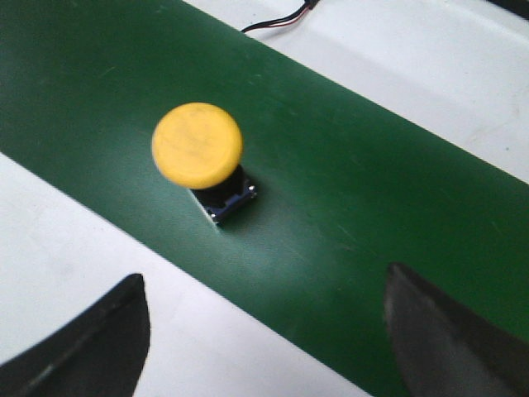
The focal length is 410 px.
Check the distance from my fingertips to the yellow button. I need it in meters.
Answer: 0.067 meters
